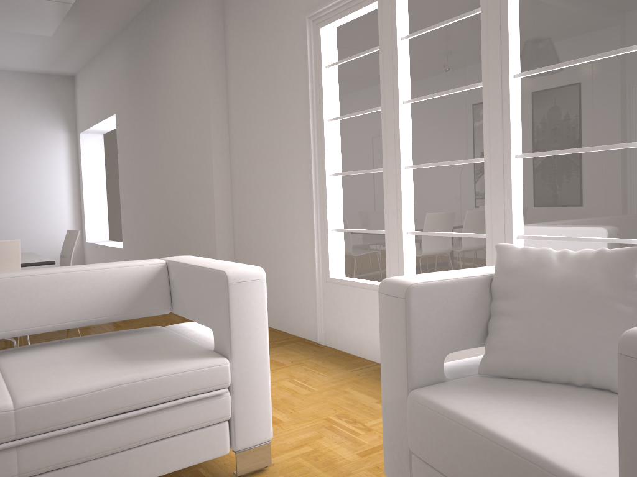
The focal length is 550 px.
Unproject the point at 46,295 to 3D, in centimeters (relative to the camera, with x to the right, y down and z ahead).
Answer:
(-116, 30, 236)

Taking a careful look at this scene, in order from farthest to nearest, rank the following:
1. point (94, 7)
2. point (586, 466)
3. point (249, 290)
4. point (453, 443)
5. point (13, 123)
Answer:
point (13, 123) > point (94, 7) > point (249, 290) > point (453, 443) > point (586, 466)

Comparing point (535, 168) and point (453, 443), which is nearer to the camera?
point (453, 443)

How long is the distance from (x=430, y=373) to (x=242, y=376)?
78 centimetres

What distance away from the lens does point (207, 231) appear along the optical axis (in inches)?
215

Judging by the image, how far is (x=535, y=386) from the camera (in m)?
1.74

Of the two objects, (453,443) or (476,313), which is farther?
(476,313)

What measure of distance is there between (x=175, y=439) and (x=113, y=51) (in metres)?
6.98

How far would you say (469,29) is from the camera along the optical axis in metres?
3.01

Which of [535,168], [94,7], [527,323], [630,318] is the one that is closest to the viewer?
[630,318]

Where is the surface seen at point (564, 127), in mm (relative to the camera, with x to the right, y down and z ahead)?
(1156, -467, 2591)

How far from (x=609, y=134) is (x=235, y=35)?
3661 millimetres

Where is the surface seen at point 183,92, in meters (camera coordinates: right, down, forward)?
(-1.41, -1.41, 5.76)

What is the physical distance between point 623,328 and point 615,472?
0.58m

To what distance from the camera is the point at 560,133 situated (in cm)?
261

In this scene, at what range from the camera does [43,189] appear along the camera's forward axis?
9650 mm

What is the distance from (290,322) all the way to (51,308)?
2482mm

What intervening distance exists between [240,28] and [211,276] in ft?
11.3

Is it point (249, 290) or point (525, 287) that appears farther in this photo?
point (249, 290)

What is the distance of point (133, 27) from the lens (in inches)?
275

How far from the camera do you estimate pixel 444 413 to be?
1598 mm

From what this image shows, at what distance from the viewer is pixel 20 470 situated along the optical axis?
5.74 ft

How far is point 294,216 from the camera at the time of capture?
447 centimetres
